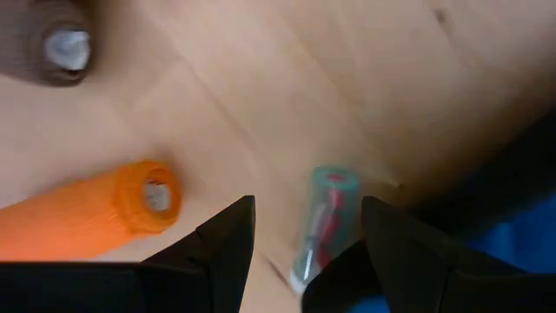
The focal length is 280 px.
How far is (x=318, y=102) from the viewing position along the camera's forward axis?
0.133 meters

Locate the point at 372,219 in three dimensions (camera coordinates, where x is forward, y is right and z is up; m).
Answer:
(0.095, 0.031, -0.020)

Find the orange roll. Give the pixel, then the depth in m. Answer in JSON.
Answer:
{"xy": [95, 209], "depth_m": 0.122}

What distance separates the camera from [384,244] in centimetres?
8.7

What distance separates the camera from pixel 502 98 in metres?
0.127

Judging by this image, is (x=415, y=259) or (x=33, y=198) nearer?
(x=415, y=259)

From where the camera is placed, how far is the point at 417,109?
0.131m

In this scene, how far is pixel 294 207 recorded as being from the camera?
15.2cm

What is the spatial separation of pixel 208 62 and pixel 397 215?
103mm

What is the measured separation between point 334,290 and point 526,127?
0.117 m

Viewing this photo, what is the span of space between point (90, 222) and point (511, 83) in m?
0.197

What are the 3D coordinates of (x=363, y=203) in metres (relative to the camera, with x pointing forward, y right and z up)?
(0.106, 0.031, -0.016)

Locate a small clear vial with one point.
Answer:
(326, 222)

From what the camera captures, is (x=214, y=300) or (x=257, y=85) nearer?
(x=214, y=300)

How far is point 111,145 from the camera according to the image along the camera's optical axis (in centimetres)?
14.6

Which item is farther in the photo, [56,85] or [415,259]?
[56,85]

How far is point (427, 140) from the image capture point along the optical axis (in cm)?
13.5

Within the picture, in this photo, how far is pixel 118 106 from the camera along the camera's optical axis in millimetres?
139
